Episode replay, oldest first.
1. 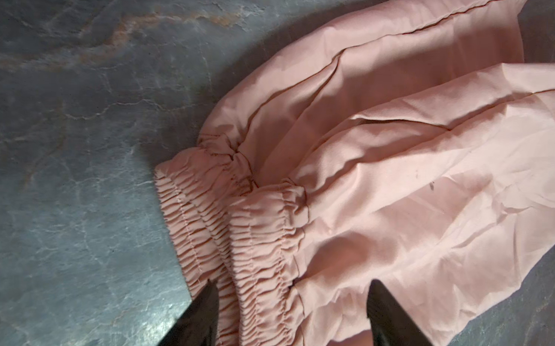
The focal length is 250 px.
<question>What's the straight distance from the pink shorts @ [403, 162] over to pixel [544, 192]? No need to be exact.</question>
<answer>Straight line: 11 inches.</answer>
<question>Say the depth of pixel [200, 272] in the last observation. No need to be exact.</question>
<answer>That's 6 inches.</answer>
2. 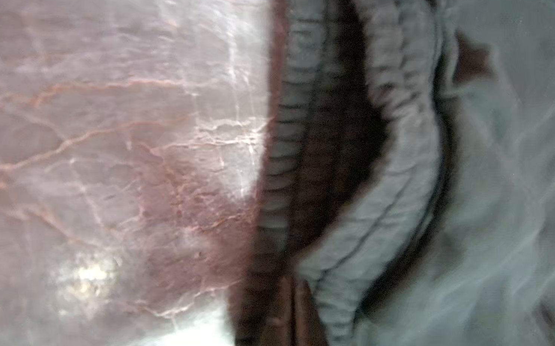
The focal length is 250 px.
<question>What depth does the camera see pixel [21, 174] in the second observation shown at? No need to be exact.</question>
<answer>About 3 inches.</answer>
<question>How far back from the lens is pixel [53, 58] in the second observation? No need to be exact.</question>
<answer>Its depth is about 3 inches.</answer>
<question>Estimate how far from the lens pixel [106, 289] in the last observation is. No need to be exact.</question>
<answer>Roughly 4 inches from the viewpoint.</answer>
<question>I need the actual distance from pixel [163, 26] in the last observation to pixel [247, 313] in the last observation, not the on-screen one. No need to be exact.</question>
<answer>roughly 4 inches</answer>
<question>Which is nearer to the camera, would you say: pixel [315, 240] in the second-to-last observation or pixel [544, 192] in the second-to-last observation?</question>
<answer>Pixel [315, 240] in the second-to-last observation, by the look of it.</answer>
